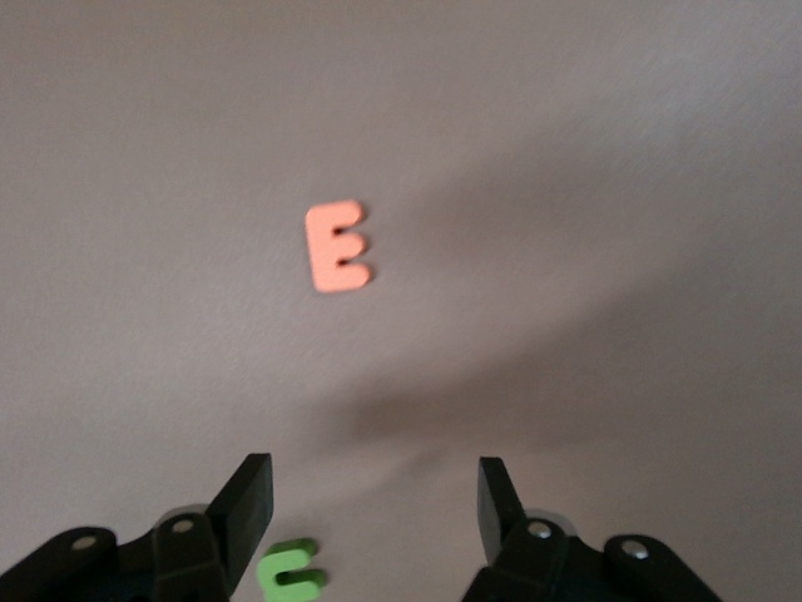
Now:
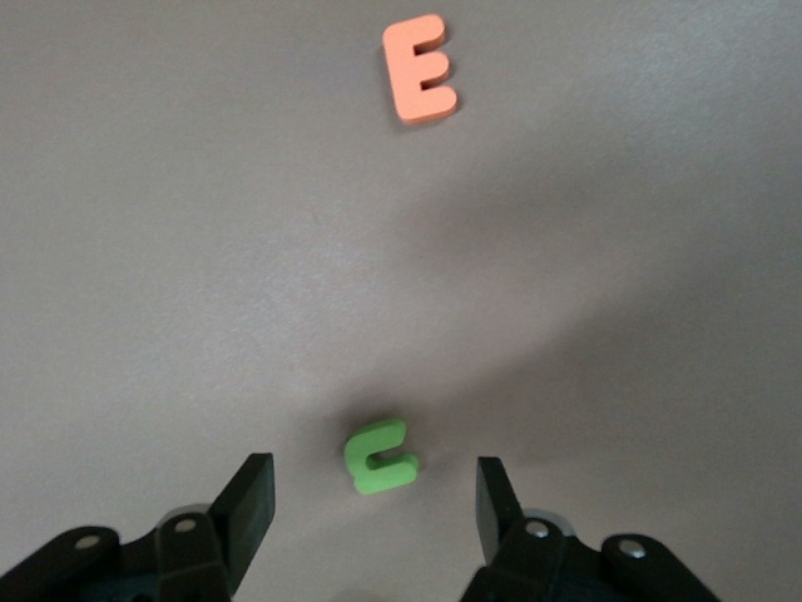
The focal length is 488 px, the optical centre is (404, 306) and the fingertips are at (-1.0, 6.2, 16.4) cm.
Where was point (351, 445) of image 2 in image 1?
[263, 564]
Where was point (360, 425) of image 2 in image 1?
[273, 543]
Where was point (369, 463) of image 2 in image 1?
[278, 580]
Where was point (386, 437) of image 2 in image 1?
[294, 558]
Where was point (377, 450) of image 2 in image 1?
[286, 570]
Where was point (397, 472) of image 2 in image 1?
[303, 591]
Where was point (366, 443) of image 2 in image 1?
[276, 562]
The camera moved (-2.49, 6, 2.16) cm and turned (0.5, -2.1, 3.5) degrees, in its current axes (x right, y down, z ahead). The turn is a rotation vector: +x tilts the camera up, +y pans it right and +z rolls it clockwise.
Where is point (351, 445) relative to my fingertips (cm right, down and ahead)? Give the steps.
Match in image 1: (263, 564)
Lens distortion: small
Without the rotation = (263, 564) rotated by (-0.5, 2.1, -3.5) degrees = (298, 575)
Parallax in y = 575 - 445 = 130 px
Pixels from centre = 575 - 306 = 269 px
Depth = (focal length · move down - pixels from centre · move ahead) / parallax = (488 · 6 - 269 · 2.16) / 130 = (2928 - 581.04) / 130 = 2346.96 / 130 = 18.1 cm
Right of the camera = (x - centre x) · depth / focal length = (351 - 404) · 18.1 / 488 = -2.0 cm
Down from the camera = (y - centre y) · depth / focal length = (445 - 306) · 18.1 / 488 = 5.2 cm
From the fingertips = (right, down, depth) - fingertips = (-2.0, 5.2, 18.1) - (-1.0, 6.2, 16.4) = (-1.0, -1.0, 1.7) cm
Between the fingers? no
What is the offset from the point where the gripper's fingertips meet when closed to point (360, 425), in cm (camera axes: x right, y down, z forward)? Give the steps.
Match in image 1: (273, 543)
Lens distortion: small
Without the rotation = (273, 543) rotated by (-0.5, 2.1, -3.5) degrees = (306, 553)
Parallax in y = 553 - 425 = 128 px
Pixels from centre = 553 - 306 = 247 px
Depth = (focal length · move down - pixels from centre · move ahead) / parallax = (488 · 6 - 247 · 2.16) / 128 = (2928 - 533.52) / 128 = 2394.48 / 128 = 18.7 cm
Right of the camera = (x - centre x) · depth / focal length = (360 - 404) · 18.7 / 488 = -1.7 cm
Down from the camera = (y - centre y) · depth / focal length = (425 - 306) · 18.7 / 488 = 4.6 cm
From the fingertips = (right, down, depth) - fingertips = (-1.7, 4.6, 18.7) - (-1.0, 6.2, 16.4) = (-0.7, -1.6, 2.3) cm
Between the fingers? no
